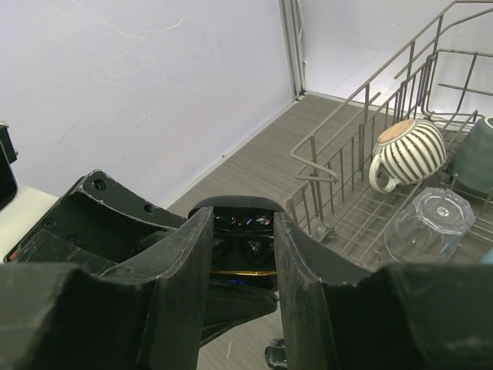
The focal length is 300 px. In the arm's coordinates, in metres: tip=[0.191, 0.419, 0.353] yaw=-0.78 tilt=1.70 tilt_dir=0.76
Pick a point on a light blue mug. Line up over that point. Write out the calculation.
Light blue mug: at (471, 165)
Where the gripper would land: (242, 221)
Error right in the picture ~ 0.276 m
Error up in the picture ~ 0.240 m
Picture right, in the arm's axes = (cos(yaw), sin(yaw)) = (cos(-0.78), sin(-0.78)) = (0.711, -0.703)
Picture up, in the arm's axes = (-sin(yaw), cos(yaw)) = (0.703, 0.711)
Move = error right * picture right + error up * picture up = 0.276 * (0.711, -0.703) + 0.240 * (0.703, 0.711) = (0.365, -0.023) m
Goal = tip + move = (0.191, 0.419) + (0.365, -0.023) = (0.556, 0.396) m
Length of the move = sqrt(0.365**2 + (-0.023)**2) = 0.366 m
Lined up to begin with (within 0.02 m)? 0.366 >= 0.02, so no
